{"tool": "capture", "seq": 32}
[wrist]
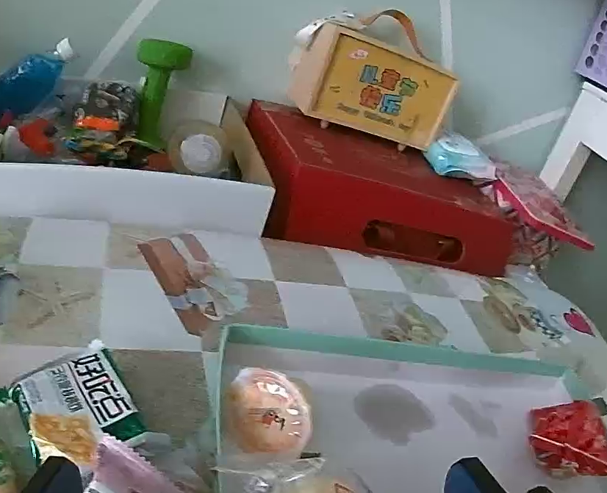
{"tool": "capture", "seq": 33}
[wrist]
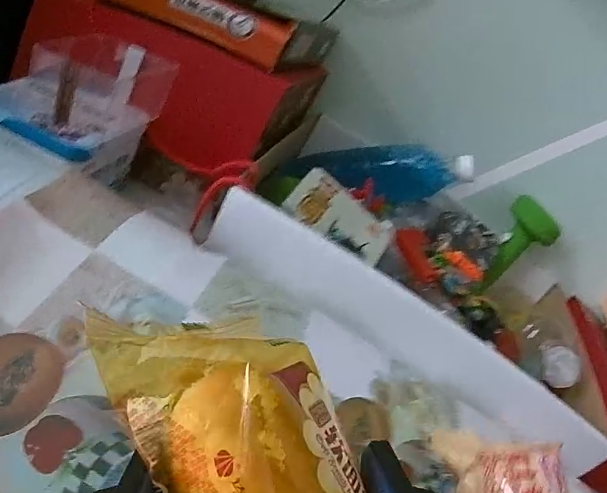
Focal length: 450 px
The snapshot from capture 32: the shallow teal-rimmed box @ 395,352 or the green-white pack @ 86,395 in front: The green-white pack
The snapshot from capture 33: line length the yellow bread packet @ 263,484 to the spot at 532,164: 0.585m
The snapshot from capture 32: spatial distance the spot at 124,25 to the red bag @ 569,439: 0.672m
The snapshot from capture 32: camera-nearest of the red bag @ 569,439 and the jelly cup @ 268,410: The jelly cup
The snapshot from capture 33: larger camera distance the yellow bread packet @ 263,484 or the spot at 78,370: The spot at 78,370
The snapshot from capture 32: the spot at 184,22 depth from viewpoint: 0.566m
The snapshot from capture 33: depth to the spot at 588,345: 0.496m
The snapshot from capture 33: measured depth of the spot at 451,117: 0.550m
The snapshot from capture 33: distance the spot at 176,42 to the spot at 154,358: 0.378m
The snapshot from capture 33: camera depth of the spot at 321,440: 0.088m
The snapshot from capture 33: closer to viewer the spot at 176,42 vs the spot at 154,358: The spot at 154,358
